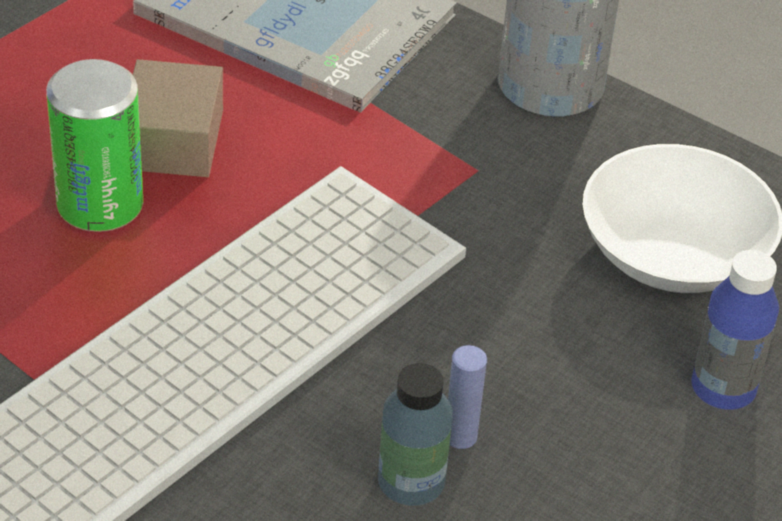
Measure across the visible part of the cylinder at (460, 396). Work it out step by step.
Real span: about 2.3 cm
Edge pixels: (448, 395), (481, 399)
Span in pixels = sqrt((481 - 448)^2 + (399 - 395)^2) = 33 px
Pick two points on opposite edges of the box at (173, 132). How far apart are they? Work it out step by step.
Real span: about 9.2 cm
Edge pixels: (170, 173), (180, 63)
Span in pixels = sqrt((180 - 170)^2 + (173 - 63)^2) = 110 px
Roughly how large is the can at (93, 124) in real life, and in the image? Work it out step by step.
Real span: about 13.3 cm
Edge pixels: (90, 59), (99, 231)
Span in pixels = sqrt((99 - 90)^2 + (231 - 59)^2) = 172 px
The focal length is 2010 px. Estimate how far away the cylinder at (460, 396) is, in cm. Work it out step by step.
Distance = focal length * real span / span in pixels = 2010 * 2.3 / 33 = 140.1 cm
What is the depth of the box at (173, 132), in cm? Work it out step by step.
Distance = focal length * real span / span in pixels = 2010 * 9.2 / 110 = 168.1 cm
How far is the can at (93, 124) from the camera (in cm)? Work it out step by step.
Distance = focal length * real span / span in pixels = 2010 * 13.3 / 172 = 155.4 cm
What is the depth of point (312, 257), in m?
1.50
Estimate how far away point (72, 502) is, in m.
1.33
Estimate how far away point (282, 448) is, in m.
1.39
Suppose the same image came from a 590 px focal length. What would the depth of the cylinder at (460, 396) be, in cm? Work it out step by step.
Distance = focal length * real span / span in pixels = 590 * 2.3 / 33 = 41.1 cm
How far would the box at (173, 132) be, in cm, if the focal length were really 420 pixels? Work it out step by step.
Distance = focal length * real span / span in pixels = 420 * 9.2 / 110 = 35.1 cm
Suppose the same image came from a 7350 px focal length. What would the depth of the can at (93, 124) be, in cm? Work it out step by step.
Distance = focal length * real span / span in pixels = 7350 * 13.3 / 172 = 568.3 cm
